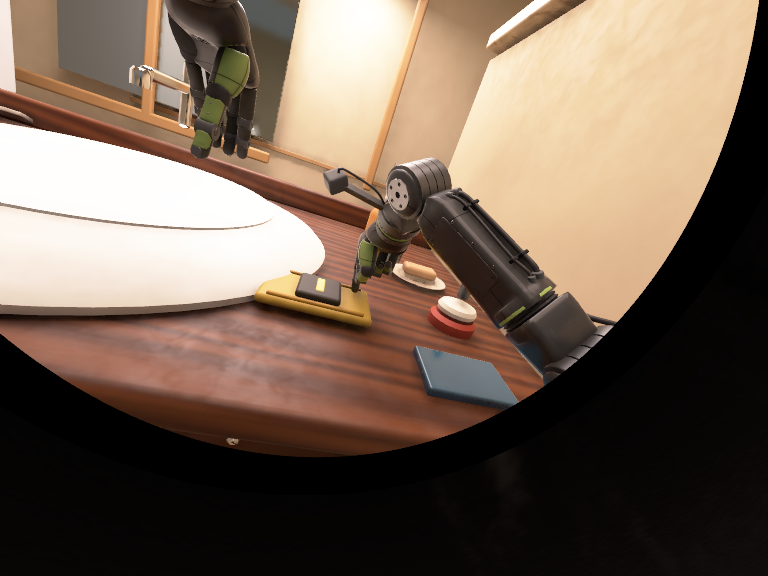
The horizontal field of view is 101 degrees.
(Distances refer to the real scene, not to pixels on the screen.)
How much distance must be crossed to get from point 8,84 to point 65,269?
1839 mm

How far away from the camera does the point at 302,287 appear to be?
492mm

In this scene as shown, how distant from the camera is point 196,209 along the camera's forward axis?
1.861 ft

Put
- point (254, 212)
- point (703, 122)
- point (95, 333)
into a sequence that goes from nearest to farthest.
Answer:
point (95, 333) < point (703, 122) < point (254, 212)

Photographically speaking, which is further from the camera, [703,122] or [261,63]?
[261,63]

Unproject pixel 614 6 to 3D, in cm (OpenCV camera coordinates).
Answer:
(46.1, -56.3, 63.4)

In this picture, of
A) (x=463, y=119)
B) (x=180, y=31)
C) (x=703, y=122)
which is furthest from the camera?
(x=463, y=119)

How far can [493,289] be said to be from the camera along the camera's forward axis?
33.9 cm

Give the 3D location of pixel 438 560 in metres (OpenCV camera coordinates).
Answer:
(0.003, 0.017, 0.020)

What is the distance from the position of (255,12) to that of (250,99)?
2073mm

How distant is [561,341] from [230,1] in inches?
16.36

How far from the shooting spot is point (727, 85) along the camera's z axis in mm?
401

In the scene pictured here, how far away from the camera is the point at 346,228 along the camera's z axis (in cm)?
115.4

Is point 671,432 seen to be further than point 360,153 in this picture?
No

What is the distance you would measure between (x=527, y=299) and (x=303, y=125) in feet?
7.419

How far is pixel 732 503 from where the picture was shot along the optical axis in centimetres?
2.2

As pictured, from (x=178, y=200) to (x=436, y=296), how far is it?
22.71 inches

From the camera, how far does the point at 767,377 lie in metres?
0.017

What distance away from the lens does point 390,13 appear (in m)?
1.969

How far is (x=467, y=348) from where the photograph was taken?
57.8cm

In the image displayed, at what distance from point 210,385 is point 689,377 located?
0.361 meters

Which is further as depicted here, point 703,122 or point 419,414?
point 703,122

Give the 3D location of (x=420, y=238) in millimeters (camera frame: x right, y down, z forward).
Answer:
(146, -198, 1271)
